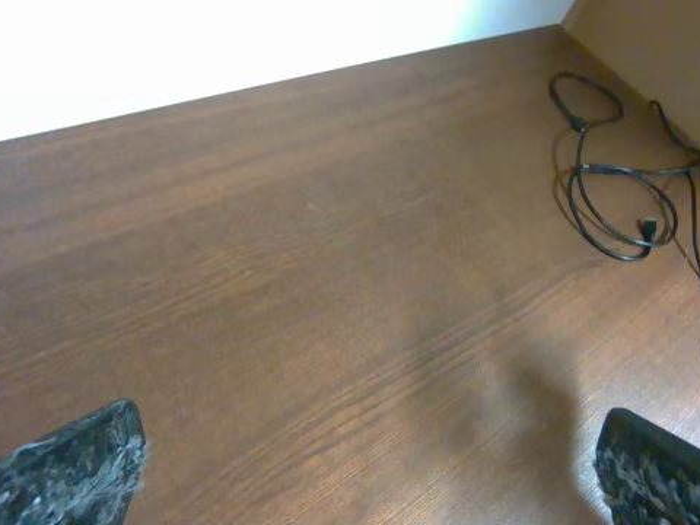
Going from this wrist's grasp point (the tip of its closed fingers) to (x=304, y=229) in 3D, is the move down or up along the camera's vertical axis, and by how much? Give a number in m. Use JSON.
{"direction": "up", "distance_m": 0.068}

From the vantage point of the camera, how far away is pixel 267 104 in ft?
1.949

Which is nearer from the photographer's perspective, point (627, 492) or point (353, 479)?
point (627, 492)

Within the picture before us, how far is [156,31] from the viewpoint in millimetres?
481

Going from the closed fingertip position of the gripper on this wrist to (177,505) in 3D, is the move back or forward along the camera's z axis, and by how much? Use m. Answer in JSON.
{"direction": "forward", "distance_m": 0.251}

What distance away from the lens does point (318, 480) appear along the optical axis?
1.228 ft

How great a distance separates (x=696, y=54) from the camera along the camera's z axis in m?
0.755

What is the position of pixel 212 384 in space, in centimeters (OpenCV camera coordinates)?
(-11.3, 10.1, 39.8)

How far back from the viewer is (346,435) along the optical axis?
397 millimetres

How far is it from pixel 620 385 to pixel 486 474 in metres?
0.194

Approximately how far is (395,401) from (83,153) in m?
0.395

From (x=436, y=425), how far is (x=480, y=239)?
231 millimetres

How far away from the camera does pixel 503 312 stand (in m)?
0.501

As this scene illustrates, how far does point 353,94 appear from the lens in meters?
0.644

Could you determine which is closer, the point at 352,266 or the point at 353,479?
the point at 353,479

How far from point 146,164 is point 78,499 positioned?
478 mm

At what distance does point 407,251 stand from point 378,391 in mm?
163

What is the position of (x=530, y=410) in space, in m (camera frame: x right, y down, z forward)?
(0.174, 0.143, 0.445)

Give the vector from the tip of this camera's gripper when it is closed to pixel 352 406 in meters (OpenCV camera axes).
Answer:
(-0.003, 0.091, 0.317)

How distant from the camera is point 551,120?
2.376 ft

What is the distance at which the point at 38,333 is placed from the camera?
391 millimetres

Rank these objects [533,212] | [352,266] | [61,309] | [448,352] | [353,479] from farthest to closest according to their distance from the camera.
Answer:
[533,212]
[352,266]
[448,352]
[61,309]
[353,479]

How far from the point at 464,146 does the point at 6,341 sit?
54.1cm

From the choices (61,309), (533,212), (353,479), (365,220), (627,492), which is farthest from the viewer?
(533,212)

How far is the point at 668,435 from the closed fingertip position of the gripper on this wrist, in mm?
52

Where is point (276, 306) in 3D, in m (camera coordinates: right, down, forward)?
(-0.068, 0.042, 0.448)

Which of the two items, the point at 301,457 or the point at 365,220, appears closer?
the point at 301,457
